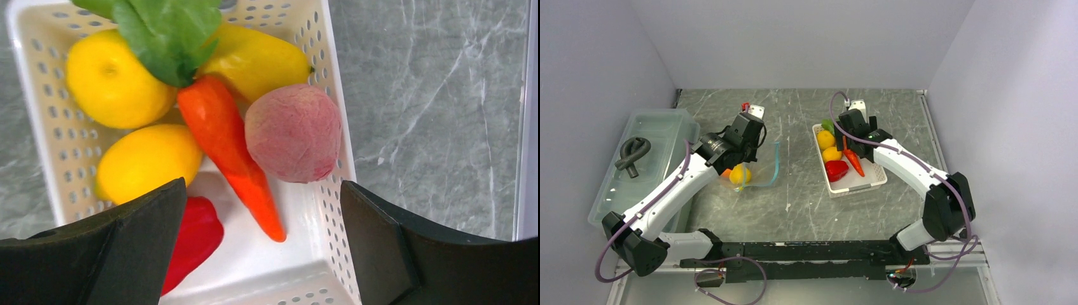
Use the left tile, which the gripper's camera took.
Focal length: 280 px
[request] What's nearer the camera in this picture, point (209, 248) or point (403, 169)? Return JSON.
[reply] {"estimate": "point (209, 248)"}
[request] Taking 54 centimeters as the threshold, is the white basket @ (304, 248) beyond it from the camera? Return JSON.
[reply] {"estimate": false}
[request] Find the depth of point (345, 79). Answer in centimeters. Return JSON.
[reply] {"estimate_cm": 29.9}
[request] Find the distance between point (500, 73) and the camera. Answer in centimeters. Return JSON.
[reply] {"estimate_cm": 34.0}
